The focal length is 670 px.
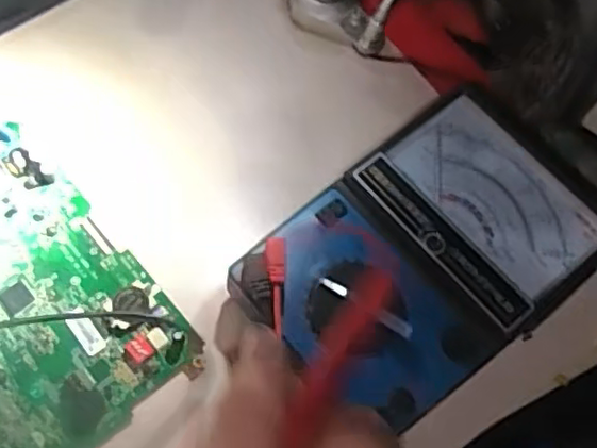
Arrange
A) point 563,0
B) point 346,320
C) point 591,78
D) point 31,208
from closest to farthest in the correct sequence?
point 346,320 → point 31,208 → point 563,0 → point 591,78

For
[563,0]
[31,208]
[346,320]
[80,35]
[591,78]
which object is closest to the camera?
[346,320]

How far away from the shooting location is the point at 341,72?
420 millimetres

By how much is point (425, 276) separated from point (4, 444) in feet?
0.711

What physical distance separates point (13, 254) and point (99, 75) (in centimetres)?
13.2

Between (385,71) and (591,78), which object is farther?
(591,78)

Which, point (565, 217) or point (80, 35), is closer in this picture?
point (565, 217)

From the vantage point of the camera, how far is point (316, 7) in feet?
1.336

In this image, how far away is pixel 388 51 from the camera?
0.426 meters

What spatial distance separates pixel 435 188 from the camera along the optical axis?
35.1cm

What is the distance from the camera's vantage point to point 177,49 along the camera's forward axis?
41.5 cm

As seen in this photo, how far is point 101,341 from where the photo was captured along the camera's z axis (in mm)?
326

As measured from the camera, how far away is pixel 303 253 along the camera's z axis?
0.329 meters

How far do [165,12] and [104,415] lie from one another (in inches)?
9.84

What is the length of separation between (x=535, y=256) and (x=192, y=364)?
17.5cm

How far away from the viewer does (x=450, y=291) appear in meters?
0.324

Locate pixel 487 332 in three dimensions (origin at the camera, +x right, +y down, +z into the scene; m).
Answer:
(0.087, 0.051, 0.324)

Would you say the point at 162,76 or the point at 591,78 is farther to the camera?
the point at 591,78

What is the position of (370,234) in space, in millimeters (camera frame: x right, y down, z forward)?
(34, 5, 332)

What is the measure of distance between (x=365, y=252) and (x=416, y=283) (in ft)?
0.090

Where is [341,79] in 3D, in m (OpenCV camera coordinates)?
(0.025, -0.088, 0.418)

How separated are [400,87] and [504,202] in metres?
0.106

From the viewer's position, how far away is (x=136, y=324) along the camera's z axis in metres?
0.329
